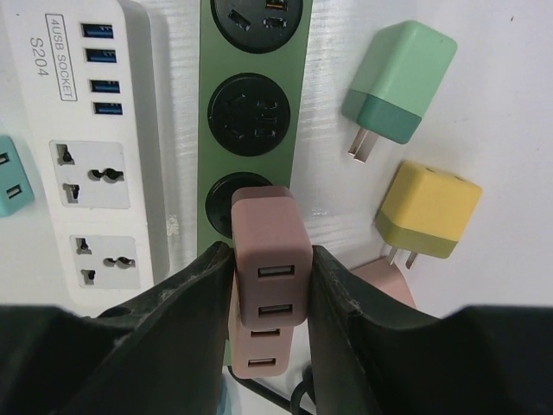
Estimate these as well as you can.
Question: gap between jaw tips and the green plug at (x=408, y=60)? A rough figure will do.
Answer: Approximately 10 cm.

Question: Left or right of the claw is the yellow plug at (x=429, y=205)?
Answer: Looks like right.

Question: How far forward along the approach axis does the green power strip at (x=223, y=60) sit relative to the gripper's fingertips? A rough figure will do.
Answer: 6 cm from the fingertips.

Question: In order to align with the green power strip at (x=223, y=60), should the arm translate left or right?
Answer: I'd say left.

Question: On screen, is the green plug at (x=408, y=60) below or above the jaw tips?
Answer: The green plug at (x=408, y=60) appears above the jaw tips in the image.

